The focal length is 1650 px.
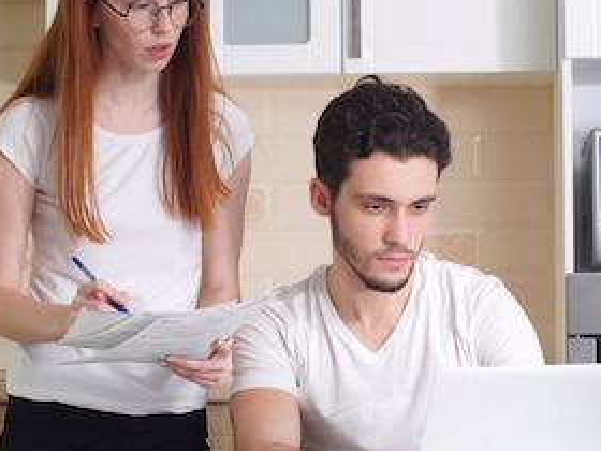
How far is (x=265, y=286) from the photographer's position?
3.80 m

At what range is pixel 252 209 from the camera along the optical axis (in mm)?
3801

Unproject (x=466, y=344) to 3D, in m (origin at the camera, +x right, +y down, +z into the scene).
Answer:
(0.23, 0.16, 2.27)

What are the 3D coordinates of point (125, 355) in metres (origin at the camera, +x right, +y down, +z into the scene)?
(-0.22, 0.17, 2.13)

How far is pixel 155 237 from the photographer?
95.5 inches

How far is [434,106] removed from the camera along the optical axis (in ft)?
12.3

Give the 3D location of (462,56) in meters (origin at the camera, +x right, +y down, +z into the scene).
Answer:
(0.34, -0.35, 3.45)

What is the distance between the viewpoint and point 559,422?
184 cm

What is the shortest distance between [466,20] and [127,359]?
1543mm

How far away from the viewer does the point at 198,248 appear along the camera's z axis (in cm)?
248

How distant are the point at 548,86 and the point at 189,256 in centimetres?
153

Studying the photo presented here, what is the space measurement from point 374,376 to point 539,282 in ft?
5.14

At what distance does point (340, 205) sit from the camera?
89.7 inches

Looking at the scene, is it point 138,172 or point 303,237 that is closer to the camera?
point 138,172

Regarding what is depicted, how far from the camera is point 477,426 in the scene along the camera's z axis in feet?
5.90

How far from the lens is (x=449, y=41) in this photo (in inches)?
136

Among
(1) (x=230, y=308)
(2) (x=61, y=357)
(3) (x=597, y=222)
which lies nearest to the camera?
(1) (x=230, y=308)

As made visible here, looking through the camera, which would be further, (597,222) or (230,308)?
(597,222)

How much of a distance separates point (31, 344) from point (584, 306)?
128cm

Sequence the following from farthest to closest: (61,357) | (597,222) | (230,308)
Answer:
(597,222)
(61,357)
(230,308)

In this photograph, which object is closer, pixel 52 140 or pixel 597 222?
pixel 52 140

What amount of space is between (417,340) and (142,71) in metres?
0.57

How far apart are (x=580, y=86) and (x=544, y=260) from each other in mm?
406
